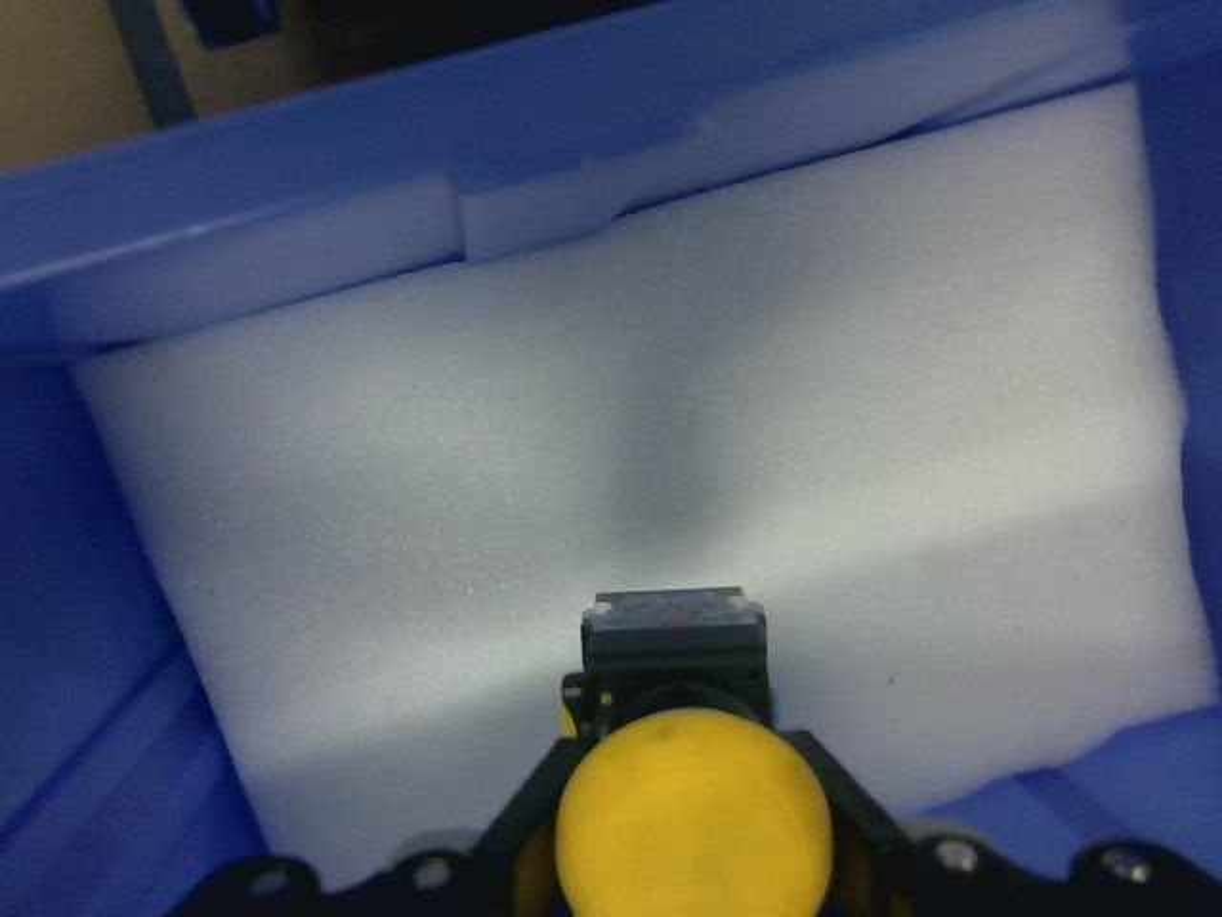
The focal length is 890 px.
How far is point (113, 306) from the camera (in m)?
0.133
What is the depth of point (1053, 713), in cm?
24.4
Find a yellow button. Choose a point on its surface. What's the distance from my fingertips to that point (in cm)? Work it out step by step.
Where the fingertips would meet: pixel (680, 778), depth ≈ 16.0 cm
Yellow button: pixel (694, 812), depth ≈ 11.9 cm
Forward = object depth − fingertip depth = 11.9 − 16.0 = -4.1 cm
Right of the fingertips ≈ -0.1 cm
Down from the fingertips ≈ -1.0 cm
Total distance = √(forward² + right² + down²) = √((-4.1)² + (-0.1)² + (-1.0)²) = 4.2 cm
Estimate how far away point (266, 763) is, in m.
0.216
